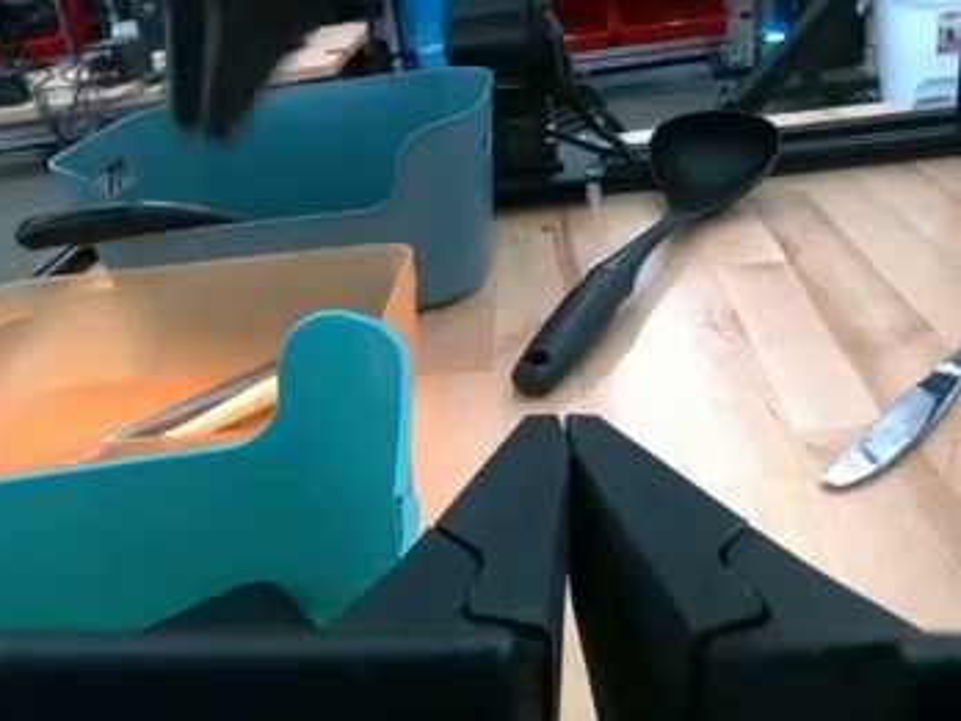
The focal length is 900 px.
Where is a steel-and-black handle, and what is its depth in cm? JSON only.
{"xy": [122, 219], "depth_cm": 51.9}
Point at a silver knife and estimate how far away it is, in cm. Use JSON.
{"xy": [920, 407], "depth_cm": 39.7}
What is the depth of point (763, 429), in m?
0.40
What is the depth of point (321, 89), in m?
0.65
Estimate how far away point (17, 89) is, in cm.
204.1
